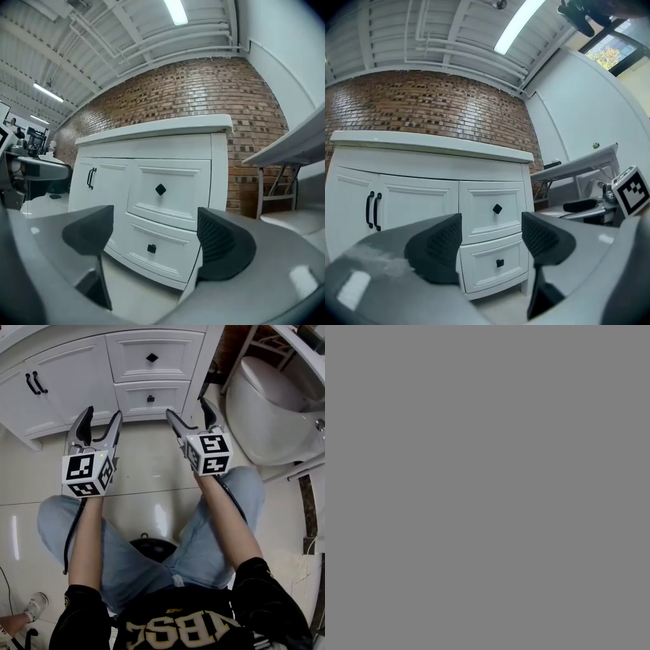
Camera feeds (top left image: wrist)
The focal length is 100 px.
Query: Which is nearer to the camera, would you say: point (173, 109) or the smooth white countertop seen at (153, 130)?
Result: the smooth white countertop seen at (153, 130)
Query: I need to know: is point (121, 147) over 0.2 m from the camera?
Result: yes
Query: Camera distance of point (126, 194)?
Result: 36.1 cm
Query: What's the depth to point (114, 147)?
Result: 44.3 cm
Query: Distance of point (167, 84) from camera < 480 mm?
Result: no
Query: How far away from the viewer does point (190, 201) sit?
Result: 27.9 cm
